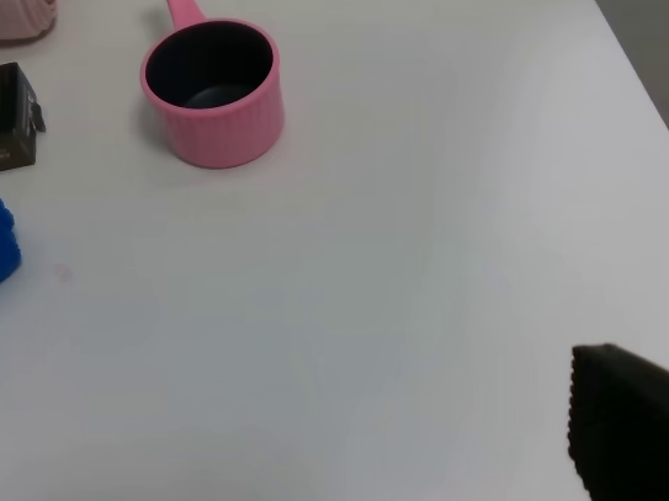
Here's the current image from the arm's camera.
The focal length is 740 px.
- Based on this photo, what's the distance between pixel (622, 222) and the spot located at (212, 91)? [inches] Reply in plain English.
- That's roughly 10.4 inches.
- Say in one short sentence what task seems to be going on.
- The gripper seems to be over a tabletop with a few objects on it, but the exact task isn't clear.
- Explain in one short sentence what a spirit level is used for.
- A spirit level is used to check whether a surface is perfectly horizontal or vertical.
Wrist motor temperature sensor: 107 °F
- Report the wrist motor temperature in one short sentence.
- The wrist motor temperature is 107 °F.
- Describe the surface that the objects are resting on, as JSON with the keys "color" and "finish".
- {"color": "white", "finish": "smooth"}
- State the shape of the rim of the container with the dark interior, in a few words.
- Round, like a circle
